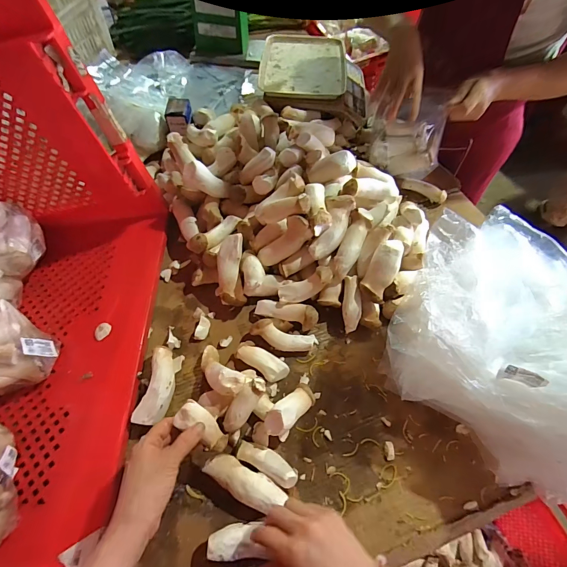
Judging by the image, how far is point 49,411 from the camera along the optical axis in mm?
491

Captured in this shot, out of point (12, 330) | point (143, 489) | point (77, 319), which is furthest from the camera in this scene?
point (77, 319)

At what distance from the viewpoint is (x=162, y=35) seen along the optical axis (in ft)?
3.345

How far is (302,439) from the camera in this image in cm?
48.3

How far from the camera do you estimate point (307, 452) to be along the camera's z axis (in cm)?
47.6

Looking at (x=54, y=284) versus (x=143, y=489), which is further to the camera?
(x=54, y=284)

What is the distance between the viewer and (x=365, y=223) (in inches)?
22.03

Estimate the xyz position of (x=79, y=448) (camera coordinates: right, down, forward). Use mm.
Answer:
(-278, 225, 460)

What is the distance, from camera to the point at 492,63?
0.636 m

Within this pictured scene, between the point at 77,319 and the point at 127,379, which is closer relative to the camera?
the point at 127,379

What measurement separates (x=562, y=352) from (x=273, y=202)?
1.453 feet

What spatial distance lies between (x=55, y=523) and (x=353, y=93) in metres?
1.021

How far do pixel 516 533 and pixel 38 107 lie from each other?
149.3cm

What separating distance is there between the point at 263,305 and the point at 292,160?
27.3cm

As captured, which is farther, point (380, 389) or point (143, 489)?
point (380, 389)

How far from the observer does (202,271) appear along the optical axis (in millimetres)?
594

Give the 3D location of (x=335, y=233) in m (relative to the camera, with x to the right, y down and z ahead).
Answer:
(0.084, -0.082, 0.551)

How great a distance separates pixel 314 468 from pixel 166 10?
4.236 ft

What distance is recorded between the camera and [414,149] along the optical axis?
2.294ft

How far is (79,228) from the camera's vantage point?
0.635 meters

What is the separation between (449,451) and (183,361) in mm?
412

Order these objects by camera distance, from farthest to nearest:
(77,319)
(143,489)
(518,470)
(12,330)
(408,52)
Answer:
1. (408,52)
2. (77,319)
3. (12,330)
4. (518,470)
5. (143,489)

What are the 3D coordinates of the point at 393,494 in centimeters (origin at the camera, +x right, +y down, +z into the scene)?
(14.5, 27.8, 44.5)
